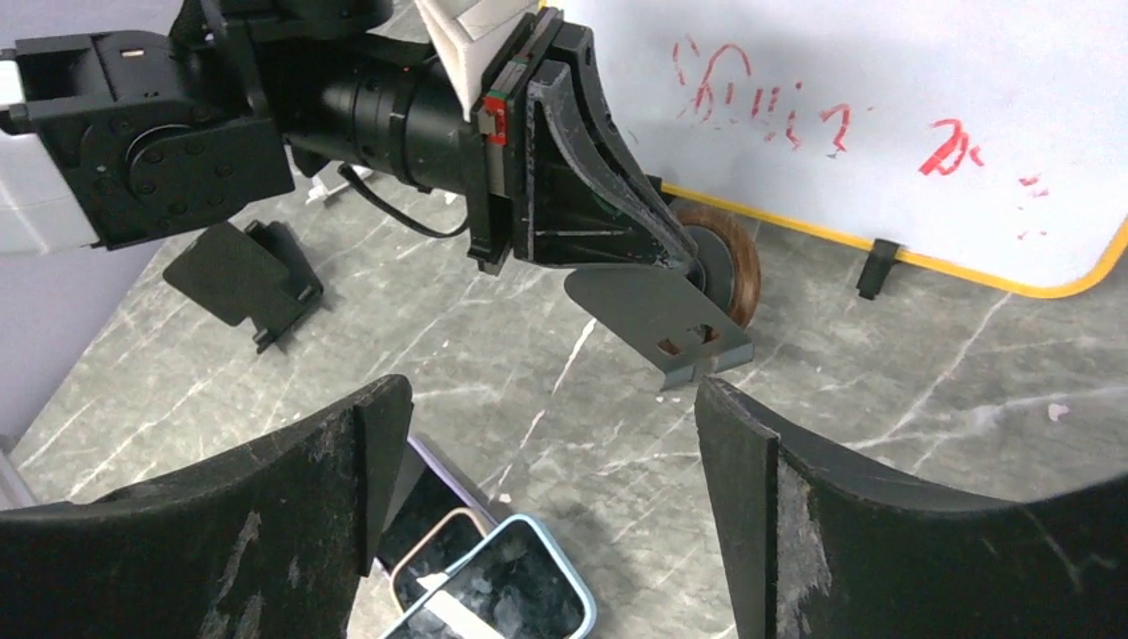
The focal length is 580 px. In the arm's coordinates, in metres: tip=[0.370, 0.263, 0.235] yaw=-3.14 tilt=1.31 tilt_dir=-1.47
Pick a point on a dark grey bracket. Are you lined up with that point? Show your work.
Dark grey bracket: at (644, 300)
Spot straight below the gripper: (693, 495)
Gap right in the picture: about -0.008 m
Gap up in the picture: about 0.096 m
Picture right, in the arm's axes = (cos(yaw), sin(yaw)) = (cos(-3.14), sin(-3.14)) = (-1.000, -0.002)
Picture up, in the arm's axes = (-sin(yaw), cos(yaw)) = (0.002, -1.000)
Move = gap right * picture right + gap up * picture up = -0.008 * (-1.000, -0.002) + 0.096 * (0.002, -1.000) = (0.008, -0.096) m
New position = tip + move = (0.370, 0.263) + (0.008, -0.096) = (0.378, 0.167) m
Distance to move = sqrt(0.008^2 + (-0.096)^2) = 0.096 m
Lined up (within 0.02 m)? 0.096 >= 0.02, so no
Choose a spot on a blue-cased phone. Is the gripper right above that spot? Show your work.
Blue-cased phone: at (511, 593)
Spot straight below the gripper: (693, 495)
Gap right in the picture: about -0.099 m
Gap up in the picture: about -0.053 m
Picture right, in the arm's axes = (cos(yaw), sin(yaw)) = (cos(-3.14), sin(-3.14)) = (-1.000, -0.002)
Picture up, in the arm's axes = (-sin(yaw), cos(yaw)) = (0.002, -1.000)
Move = gap right * picture right + gap up * picture up = -0.099 * (-1.000, -0.002) + (-0.053) * (0.002, -1.000) = (0.099, 0.053) m
New position = tip + move = (0.370, 0.263) + (0.099, 0.053) = (0.469, 0.316) m
Distance to move = sqrt(0.099^2 + 0.053^2) = 0.112 m
Lined up (within 0.02 m)? 0.112 >= 0.02, so no
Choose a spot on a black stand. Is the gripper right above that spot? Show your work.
Black stand: at (245, 273)
Spot straight below the gripper: (693, 495)
Gap right in the picture: about -0.337 m
Gap up in the picture: about 0.177 m
Picture right, in the arm's axes = (cos(yaw), sin(yaw)) = (cos(-3.14), sin(-3.14)) = (-1.000, -0.002)
Picture up, in the arm's axes = (-sin(yaw), cos(yaw)) = (0.002, -1.000)
Move = gap right * picture right + gap up * picture up = -0.337 * (-1.000, -0.002) + 0.177 * (0.002, -1.000) = (0.337, -0.176) m
New position = tip + move = (0.370, 0.263) + (0.337, -0.176) = (0.707, 0.087) m
Distance to move = sqrt(0.337^2 + (-0.176)^2) = 0.380 m
Lined up (within 0.02 m)? 0.380 >= 0.02, so no
